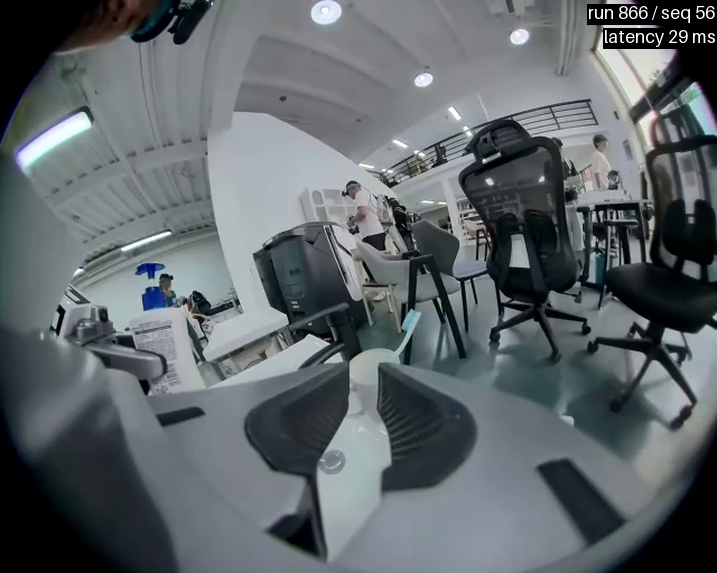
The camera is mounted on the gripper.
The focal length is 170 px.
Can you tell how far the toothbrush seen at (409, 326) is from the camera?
~0.23 m
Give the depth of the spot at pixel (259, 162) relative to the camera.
~2.03 m
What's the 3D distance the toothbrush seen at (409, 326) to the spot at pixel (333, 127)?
~6.89 m
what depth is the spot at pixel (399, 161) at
~5.54 m
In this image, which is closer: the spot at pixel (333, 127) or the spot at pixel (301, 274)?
The spot at pixel (301, 274)
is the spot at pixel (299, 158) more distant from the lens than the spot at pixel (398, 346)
Yep
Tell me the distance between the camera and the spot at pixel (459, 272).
~1.03 m
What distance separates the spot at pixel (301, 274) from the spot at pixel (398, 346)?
~0.91 m
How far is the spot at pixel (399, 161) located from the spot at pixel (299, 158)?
~4.57 m
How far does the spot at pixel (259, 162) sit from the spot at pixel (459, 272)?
~3.03 m
